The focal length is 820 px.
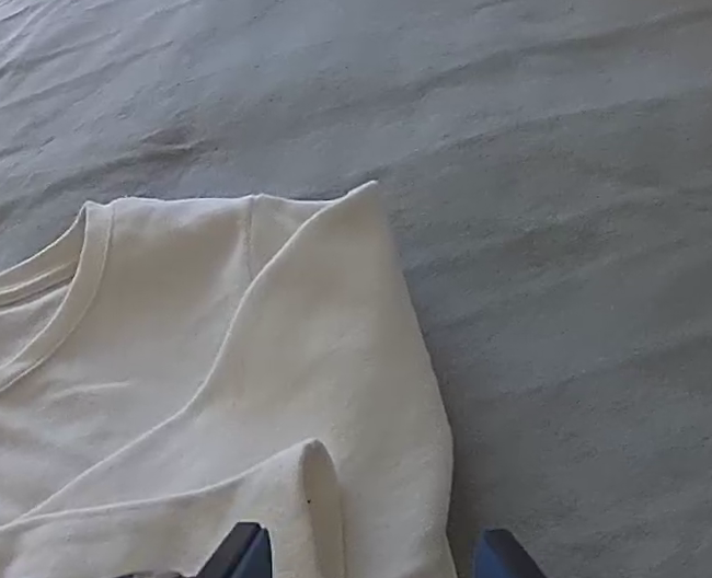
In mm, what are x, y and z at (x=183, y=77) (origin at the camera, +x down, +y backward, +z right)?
(-119, -439, -96)

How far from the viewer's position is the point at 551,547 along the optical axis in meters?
0.209

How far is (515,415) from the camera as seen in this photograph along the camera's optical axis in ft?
0.800

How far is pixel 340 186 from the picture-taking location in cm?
33.7

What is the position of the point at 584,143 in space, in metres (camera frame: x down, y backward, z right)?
(-0.059, -0.317, 0.092)

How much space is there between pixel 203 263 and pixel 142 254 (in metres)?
0.026

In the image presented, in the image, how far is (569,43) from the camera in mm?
369

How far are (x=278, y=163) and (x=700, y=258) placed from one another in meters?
0.185

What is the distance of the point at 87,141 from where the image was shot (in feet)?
1.378

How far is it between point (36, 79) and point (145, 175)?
18.8 cm

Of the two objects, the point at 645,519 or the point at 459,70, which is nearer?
the point at 645,519

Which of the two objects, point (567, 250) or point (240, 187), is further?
point (240, 187)

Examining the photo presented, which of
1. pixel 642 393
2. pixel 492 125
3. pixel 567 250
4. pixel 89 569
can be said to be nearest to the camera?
pixel 89 569

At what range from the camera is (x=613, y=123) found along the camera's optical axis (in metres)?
0.321

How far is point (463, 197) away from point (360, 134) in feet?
0.225

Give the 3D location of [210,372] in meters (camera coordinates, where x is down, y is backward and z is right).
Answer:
(0.028, -0.269, -0.049)

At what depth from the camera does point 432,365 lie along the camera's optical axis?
24.0 centimetres

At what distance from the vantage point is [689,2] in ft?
1.215

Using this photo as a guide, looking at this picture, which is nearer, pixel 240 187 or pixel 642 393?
pixel 642 393

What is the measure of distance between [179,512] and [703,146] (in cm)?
23.9

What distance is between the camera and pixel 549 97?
0.343m

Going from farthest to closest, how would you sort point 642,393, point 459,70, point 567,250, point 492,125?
point 459,70 → point 492,125 → point 567,250 → point 642,393
